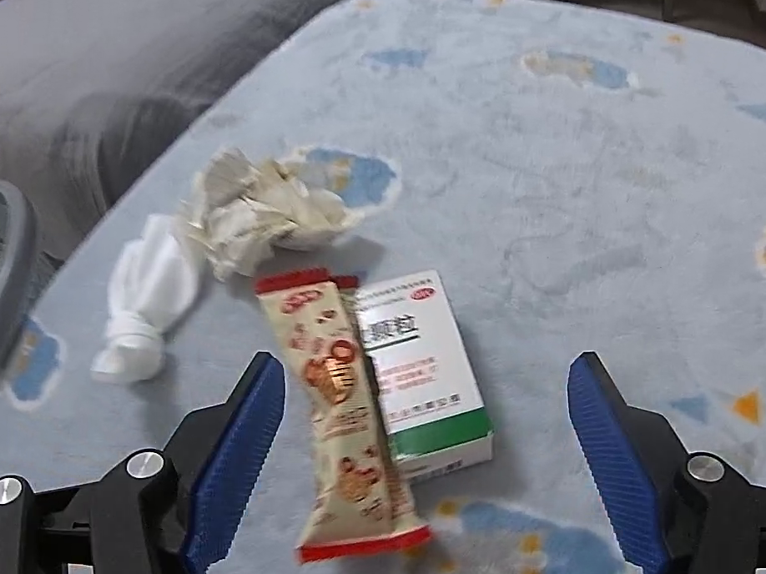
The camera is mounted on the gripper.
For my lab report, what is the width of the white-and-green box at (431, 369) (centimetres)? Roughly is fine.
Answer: 4 centimetres
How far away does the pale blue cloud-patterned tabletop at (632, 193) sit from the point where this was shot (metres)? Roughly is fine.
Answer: 0.28 metres
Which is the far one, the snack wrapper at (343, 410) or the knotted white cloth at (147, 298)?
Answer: the knotted white cloth
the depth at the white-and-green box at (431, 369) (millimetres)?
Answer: 191 millimetres
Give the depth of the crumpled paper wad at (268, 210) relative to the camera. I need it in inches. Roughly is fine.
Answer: 10 inches
